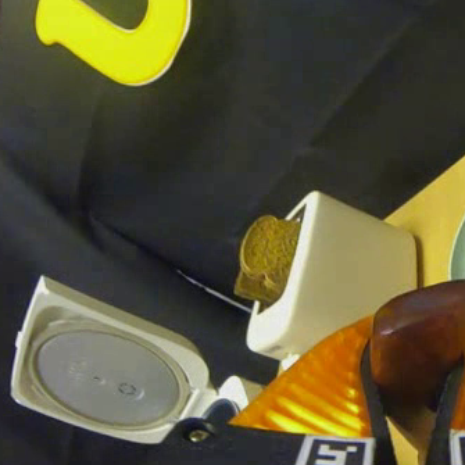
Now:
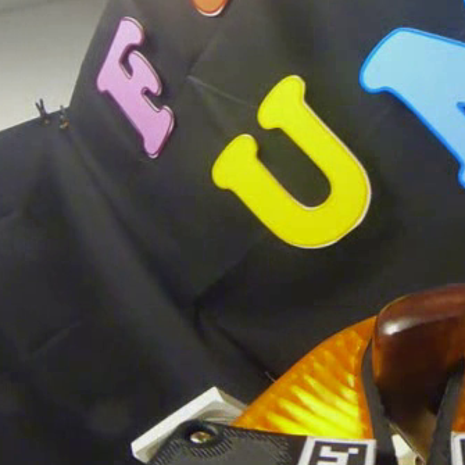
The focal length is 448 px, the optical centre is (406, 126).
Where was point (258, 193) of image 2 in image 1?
[82, 34]
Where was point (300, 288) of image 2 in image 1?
[162, 144]
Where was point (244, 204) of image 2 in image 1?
[74, 54]
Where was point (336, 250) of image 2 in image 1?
[178, 79]
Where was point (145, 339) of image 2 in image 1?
[38, 259]
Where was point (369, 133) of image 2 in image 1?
out of view
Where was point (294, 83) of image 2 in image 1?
out of view
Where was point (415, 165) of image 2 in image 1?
out of view
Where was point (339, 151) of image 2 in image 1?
out of view
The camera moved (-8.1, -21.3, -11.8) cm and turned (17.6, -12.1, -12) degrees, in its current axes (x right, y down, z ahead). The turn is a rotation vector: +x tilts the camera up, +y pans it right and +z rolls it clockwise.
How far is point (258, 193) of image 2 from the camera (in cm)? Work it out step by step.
In image 1: (82, 34)
Lens distortion: too large to triangulate
Depth by eye ≈ 86.9 cm
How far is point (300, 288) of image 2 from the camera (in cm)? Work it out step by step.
In image 1: (162, 144)
Lens distortion: too large to triangulate
Depth by eye ≈ 88.1 cm
